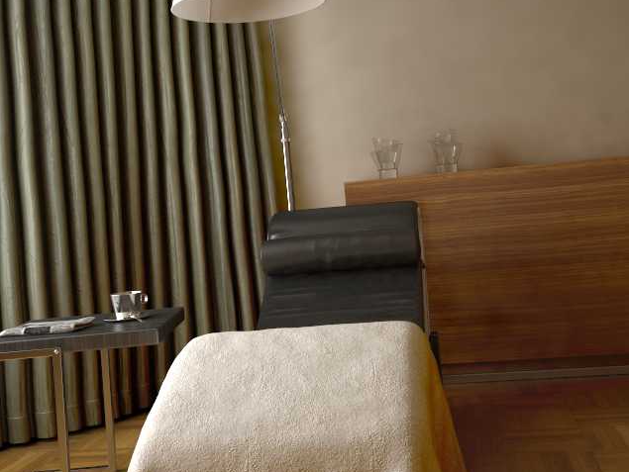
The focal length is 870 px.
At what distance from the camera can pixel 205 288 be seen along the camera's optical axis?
3.94m

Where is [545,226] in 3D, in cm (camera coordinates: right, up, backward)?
(98, 4, -375)

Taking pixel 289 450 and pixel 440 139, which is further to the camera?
pixel 440 139

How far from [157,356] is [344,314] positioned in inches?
47.4

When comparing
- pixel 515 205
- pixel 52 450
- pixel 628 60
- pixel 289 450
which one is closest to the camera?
pixel 289 450

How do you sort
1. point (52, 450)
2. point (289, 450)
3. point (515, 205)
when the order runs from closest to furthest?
point (289, 450) < point (52, 450) < point (515, 205)

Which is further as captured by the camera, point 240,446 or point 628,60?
point 628,60

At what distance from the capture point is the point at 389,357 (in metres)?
2.04

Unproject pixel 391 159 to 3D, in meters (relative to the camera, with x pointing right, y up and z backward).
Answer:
(0.35, 0.34, -3.94)

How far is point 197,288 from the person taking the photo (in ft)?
12.9

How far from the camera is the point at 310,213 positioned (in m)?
3.37

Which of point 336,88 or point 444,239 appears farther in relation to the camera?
point 336,88

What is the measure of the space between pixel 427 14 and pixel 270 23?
3.65ft

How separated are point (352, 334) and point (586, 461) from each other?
0.97m

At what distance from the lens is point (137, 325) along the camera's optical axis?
258 cm

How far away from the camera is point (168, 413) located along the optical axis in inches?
77.1

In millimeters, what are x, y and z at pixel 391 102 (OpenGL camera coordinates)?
(380, 654, -4257)

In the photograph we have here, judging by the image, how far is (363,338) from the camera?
2.14m

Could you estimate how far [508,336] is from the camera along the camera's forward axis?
380 cm

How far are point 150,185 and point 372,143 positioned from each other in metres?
1.02

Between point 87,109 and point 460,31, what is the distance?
5.97 feet

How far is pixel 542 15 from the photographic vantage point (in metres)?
4.13

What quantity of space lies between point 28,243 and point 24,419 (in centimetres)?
66
